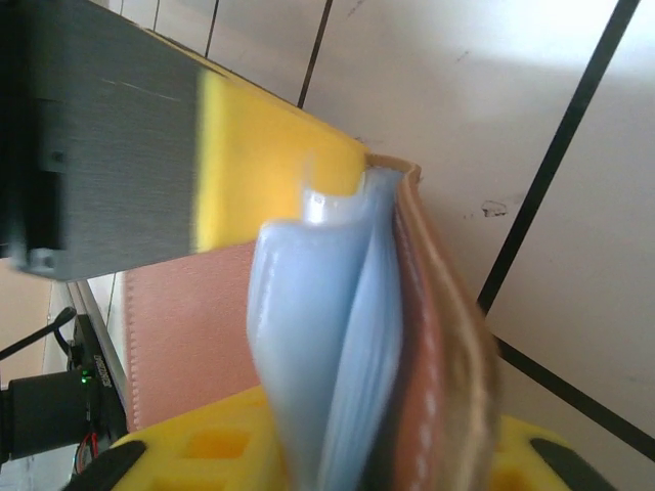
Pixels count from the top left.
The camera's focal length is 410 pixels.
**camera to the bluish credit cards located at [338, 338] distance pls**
68 mm.

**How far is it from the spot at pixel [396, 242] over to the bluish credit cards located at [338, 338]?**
21 mm.

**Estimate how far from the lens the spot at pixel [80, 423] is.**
333 mm.

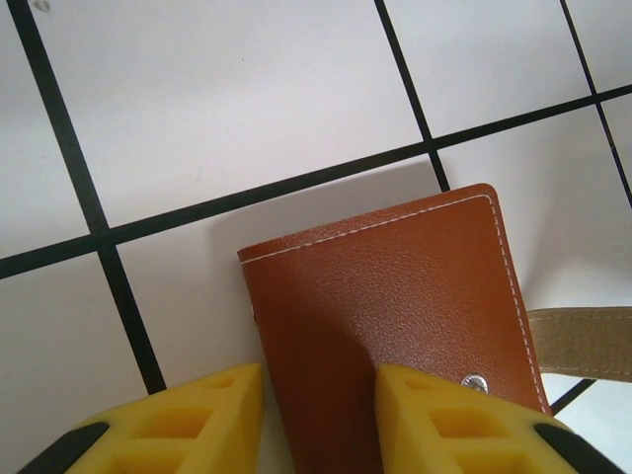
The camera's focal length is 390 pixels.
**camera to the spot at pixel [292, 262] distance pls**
92 mm.

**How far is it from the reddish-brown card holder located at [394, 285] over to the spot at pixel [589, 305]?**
101 mm.

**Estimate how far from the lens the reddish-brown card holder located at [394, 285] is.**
98 mm.

